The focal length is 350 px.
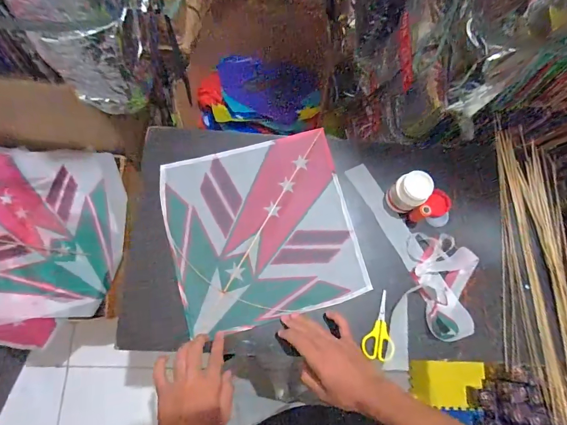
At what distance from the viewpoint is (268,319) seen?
585mm

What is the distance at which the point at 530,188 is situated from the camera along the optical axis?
678mm

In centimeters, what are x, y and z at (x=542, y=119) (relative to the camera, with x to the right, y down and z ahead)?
(56.9, -20.5, 76.2)

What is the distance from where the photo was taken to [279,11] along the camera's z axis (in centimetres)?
133.3

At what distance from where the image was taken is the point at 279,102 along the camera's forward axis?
1355mm

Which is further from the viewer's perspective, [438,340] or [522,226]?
[522,226]

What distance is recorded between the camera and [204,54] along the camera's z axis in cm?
133.7

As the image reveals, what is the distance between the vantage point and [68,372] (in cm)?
122.1

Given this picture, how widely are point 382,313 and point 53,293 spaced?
2.515 feet

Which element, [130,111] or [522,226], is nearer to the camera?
[522,226]

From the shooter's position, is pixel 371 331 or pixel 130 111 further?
pixel 130 111

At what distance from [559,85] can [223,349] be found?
33.39 inches

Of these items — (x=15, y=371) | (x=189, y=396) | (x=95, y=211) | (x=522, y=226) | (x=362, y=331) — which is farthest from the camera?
(x=15, y=371)

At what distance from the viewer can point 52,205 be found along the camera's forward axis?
0.865 meters

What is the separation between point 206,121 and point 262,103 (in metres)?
0.224

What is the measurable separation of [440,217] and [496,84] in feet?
0.971

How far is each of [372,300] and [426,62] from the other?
0.556 metres

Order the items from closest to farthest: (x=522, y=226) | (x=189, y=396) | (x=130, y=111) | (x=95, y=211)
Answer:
1. (x=189, y=396)
2. (x=522, y=226)
3. (x=130, y=111)
4. (x=95, y=211)

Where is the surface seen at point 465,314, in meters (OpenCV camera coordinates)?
(0.318, 0.179, 0.606)

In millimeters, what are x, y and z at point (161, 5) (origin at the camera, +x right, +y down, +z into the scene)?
(-271, -461, 771)

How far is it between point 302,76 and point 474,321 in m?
1.044

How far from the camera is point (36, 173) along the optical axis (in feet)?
2.850

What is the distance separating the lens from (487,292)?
2.060 feet
